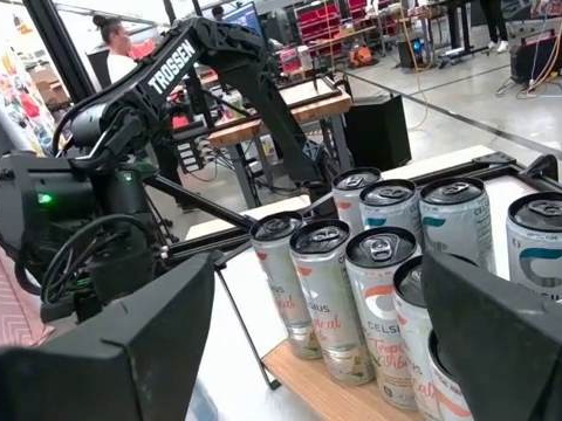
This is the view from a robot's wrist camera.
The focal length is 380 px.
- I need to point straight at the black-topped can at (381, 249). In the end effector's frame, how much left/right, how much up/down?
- The in-plane displacement from the gripper axis to the black-topped can at (381, 249) amounts to 0.062 metres right and 0.072 metres down.
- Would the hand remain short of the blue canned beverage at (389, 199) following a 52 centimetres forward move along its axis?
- No.
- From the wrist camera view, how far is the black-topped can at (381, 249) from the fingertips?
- Around 0.183 metres to the black-topped can at (381, 249).
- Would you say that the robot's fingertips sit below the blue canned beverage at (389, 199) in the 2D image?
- Yes.
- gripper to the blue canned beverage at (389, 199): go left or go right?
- I'm going with right.
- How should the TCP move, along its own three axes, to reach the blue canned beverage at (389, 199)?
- You'd move 0.087 metres right, 0.058 metres down and 0.232 metres forward.
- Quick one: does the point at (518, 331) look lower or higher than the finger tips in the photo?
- The point at (518, 331) is lower in the photo.
